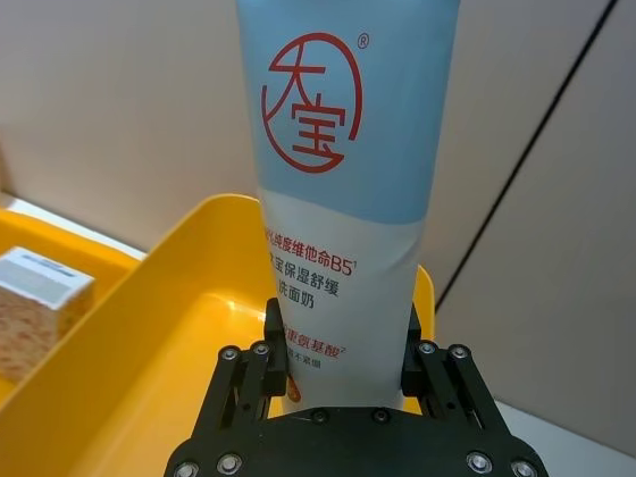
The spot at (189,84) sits 35 centimetres from the camera.
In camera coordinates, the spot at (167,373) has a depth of 37 centimetres.
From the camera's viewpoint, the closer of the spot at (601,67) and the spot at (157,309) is the spot at (601,67).
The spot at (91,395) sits 29 centimetres from the camera.
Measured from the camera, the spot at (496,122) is 30 centimetres away.
